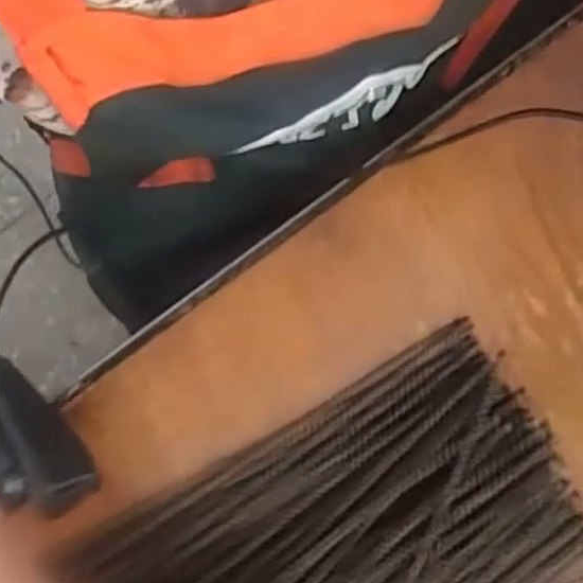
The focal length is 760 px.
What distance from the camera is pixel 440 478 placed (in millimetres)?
369

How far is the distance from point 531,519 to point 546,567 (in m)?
0.024

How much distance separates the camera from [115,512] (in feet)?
1.241

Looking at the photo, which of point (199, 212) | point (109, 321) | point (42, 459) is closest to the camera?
point (42, 459)

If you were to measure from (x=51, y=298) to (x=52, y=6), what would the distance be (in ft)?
2.988

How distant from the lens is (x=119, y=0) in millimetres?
235

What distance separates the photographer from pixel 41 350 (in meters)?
1.069

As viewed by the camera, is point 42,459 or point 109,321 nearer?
point 42,459

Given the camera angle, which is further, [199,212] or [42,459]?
[199,212]

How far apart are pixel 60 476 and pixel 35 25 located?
17.5cm

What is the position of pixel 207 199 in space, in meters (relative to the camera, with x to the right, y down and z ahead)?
(-0.053, -0.058, 0.478)

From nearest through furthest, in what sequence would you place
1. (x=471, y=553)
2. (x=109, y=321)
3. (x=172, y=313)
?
(x=471, y=553) → (x=172, y=313) → (x=109, y=321)

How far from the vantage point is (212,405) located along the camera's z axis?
1.296 ft

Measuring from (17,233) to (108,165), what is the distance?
0.716 meters

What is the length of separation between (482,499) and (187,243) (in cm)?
23.2

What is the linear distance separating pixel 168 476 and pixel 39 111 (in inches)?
7.46

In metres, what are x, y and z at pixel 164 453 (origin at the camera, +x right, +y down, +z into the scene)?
(-0.065, 0.082, 0.389)

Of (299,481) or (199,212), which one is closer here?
(299,481)

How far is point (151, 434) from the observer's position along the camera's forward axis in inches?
15.41

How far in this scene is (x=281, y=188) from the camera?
476 millimetres

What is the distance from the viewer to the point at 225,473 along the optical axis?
385 millimetres

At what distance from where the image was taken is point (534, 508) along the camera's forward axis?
14.72 inches

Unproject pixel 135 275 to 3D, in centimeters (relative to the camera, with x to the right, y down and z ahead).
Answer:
(-9.9, -1.0, 47.7)
